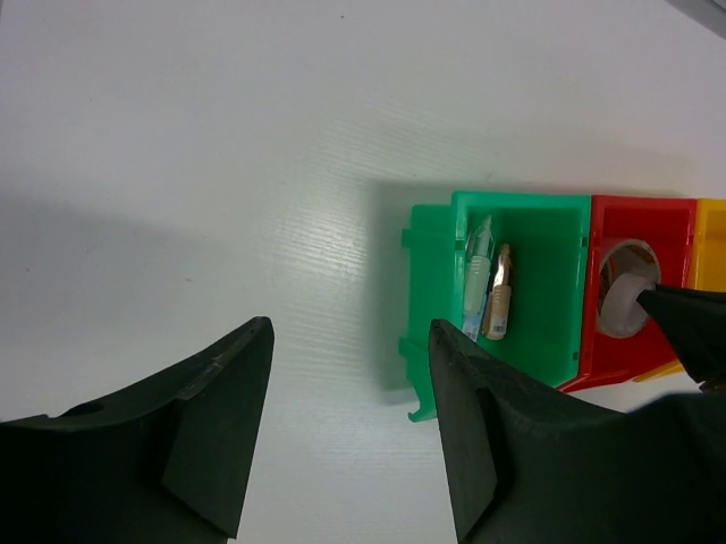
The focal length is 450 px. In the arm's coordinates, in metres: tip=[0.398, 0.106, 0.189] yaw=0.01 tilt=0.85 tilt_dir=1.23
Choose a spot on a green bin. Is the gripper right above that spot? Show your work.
Green bin: pixel (533, 227)
Spot straight below the gripper: (264, 277)
Offset right in the image ≈ 0.208 m
Offset up in the image ≈ 0.035 m
Image right, in the arm's axes = (cos(yaw), sin(yaw)) = (cos(0.01), sin(0.01)) = (1.000, 0.010)
Image up, in the arm's axes = (-sin(yaw), cos(yaw)) = (-0.010, 1.000)
Move = offset right × image right + offset up × image up = 0.208 × (1.000, 0.010) + 0.035 × (-0.010, 1.000) = (0.208, 0.037) m
Goal = tip + move = (0.398, 0.106) + (0.208, 0.037) = (0.606, 0.143) m
Distance to move = √(0.208² + 0.037²) = 0.211 m
Lined up (within 0.02 m)? 0.211 ≥ 0.02, so no
